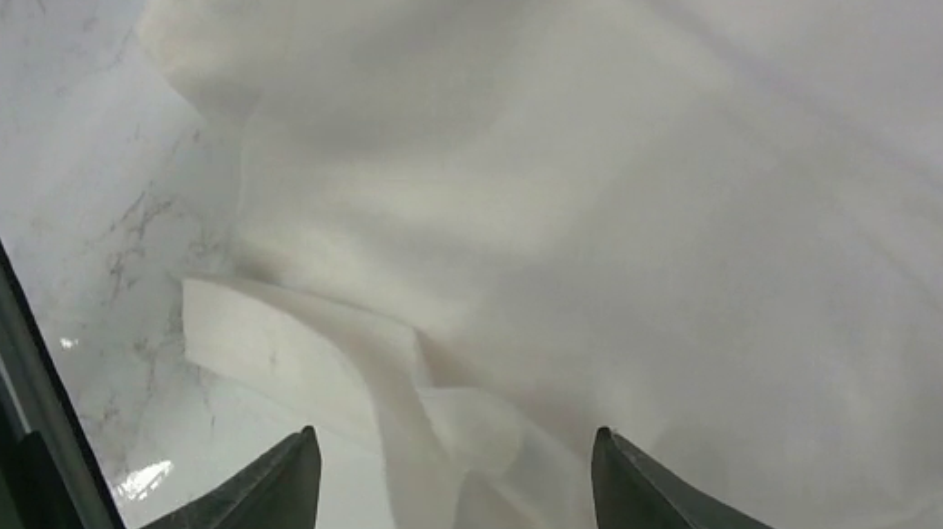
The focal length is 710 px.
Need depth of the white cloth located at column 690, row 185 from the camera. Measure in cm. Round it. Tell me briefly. The depth is 19 cm.
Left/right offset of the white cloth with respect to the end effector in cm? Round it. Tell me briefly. Roughly 6 cm right.
